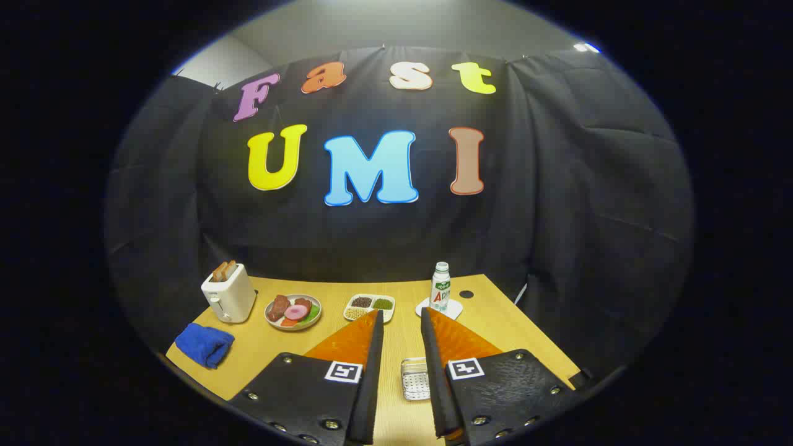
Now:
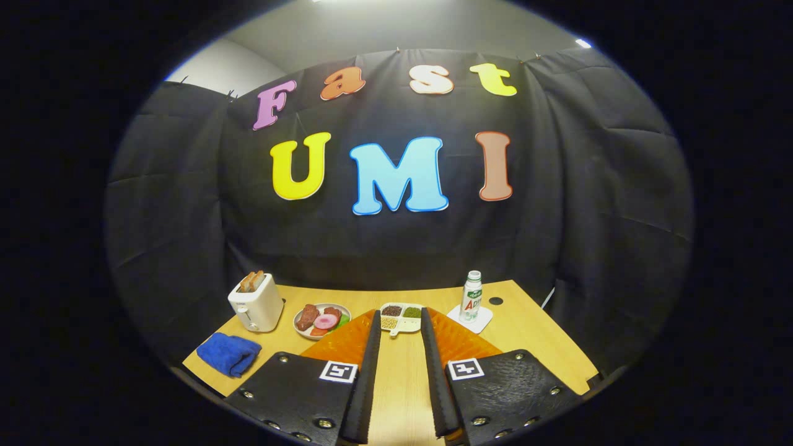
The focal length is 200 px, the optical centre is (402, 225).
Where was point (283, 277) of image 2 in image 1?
[255, 268]
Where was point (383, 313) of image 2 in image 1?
[354, 305]
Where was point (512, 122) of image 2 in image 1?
[488, 119]
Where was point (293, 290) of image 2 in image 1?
[266, 281]
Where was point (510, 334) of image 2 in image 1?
[481, 327]
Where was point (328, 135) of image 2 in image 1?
[304, 127]
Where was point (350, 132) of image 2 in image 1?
[327, 125]
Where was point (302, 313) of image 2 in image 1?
[273, 303]
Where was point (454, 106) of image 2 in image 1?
[431, 102]
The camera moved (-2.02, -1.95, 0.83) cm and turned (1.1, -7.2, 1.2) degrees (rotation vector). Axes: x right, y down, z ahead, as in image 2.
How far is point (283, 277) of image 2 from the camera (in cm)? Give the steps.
In image 1: (255, 268)
Lens distortion: too large to triangulate
Depth ≈ 76.7 cm
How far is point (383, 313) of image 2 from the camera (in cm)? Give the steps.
In image 1: (354, 305)
Lens distortion: too large to triangulate
Depth ≈ 59.0 cm
